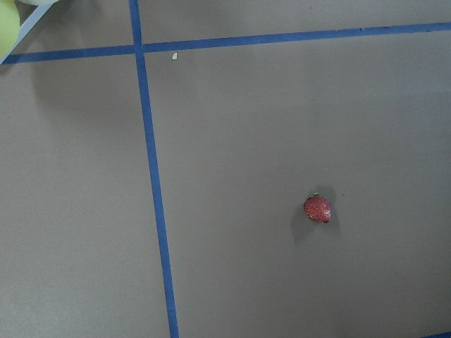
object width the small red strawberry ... 29 millimetres
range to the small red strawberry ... 369 millimetres
